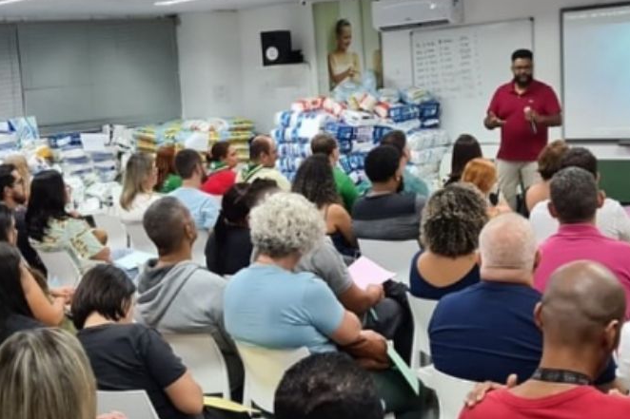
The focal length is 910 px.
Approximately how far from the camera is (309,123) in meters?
10.4

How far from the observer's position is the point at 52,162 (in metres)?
11.0

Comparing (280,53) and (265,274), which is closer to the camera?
(265,274)

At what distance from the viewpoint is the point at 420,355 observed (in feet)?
13.5

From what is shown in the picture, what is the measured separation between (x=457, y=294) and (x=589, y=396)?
3.58ft

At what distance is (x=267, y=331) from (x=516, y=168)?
5.78 metres

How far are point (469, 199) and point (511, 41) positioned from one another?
669 cm

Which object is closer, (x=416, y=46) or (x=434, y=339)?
(x=434, y=339)

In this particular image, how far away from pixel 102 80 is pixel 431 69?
15.2 feet

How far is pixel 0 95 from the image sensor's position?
1154cm

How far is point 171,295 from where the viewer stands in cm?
339

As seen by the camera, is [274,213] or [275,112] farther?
[275,112]

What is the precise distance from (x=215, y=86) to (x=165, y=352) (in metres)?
10.6

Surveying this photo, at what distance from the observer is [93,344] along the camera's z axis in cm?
268

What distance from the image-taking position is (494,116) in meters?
8.29

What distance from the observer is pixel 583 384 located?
177cm

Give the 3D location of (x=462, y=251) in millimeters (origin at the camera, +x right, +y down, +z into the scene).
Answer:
(567, 162, 3503)

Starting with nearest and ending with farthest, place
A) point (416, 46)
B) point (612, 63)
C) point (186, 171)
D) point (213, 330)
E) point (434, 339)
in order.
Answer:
point (434, 339)
point (213, 330)
point (186, 171)
point (612, 63)
point (416, 46)

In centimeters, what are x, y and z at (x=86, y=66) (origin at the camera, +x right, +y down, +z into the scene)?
(-307, -193, 1233)

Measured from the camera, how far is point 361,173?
403 inches

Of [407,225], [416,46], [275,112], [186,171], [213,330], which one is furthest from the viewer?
[275,112]

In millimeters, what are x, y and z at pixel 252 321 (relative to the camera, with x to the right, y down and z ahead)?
(-214, 386, 3119)

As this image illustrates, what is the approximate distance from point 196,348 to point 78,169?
8.51m
